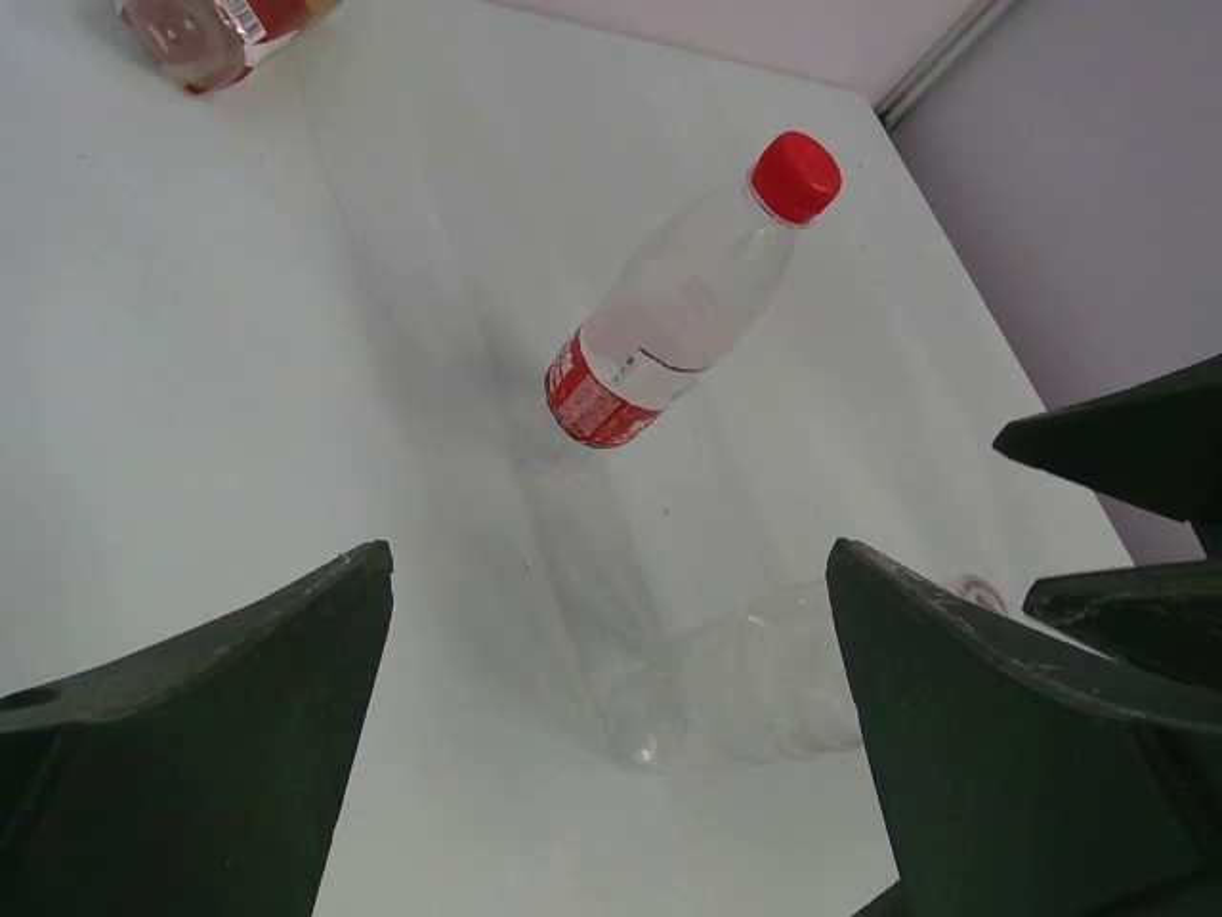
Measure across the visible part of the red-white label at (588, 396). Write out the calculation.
True size ≈ 5.9 cm
Edges: (553, 362), (631, 438)
Size in pixels = sqrt((631 - 553)^2 + (438 - 362)^2) = 109 px
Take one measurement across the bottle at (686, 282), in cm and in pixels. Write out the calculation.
True size ≈ 5.9 cm
Edges: (645, 245), (743, 333)
Size in pixels = sqrt((743 - 645)^2 + (333 - 245)^2) = 132 px
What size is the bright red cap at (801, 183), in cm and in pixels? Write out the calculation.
True size ≈ 3.1 cm
Edges: (767, 149), (825, 207)
Size in pixels = sqrt((825 - 767)^2 + (207 - 149)^2) = 82 px
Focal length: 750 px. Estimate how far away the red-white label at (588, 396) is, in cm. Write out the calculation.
Depth = focal length * true size / size in pixels = 750 * 5.9 / 109 = 40.6 cm
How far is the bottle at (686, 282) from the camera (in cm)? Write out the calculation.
Depth = focal length * true size / size in pixels = 750 * 5.9 / 132 = 33.5 cm
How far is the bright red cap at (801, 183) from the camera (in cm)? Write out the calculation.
Depth = focal length * true size / size in pixels = 750 * 3.1 / 82 = 28.4 cm
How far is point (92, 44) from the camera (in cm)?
41.8
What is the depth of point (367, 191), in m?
0.465
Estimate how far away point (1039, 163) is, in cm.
80.3
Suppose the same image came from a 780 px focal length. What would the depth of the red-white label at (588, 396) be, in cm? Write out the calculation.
Depth = focal length * true size / size in pixels = 780 * 5.9 / 109 = 42.2 cm
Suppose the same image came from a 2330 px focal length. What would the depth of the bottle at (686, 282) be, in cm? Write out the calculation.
Depth = focal length * true size / size in pixels = 2330 * 5.9 / 132 = 104.1 cm
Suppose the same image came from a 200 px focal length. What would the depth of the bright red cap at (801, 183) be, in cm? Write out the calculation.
Depth = focal length * true size / size in pixels = 200 * 3.1 / 82 = 7.6 cm
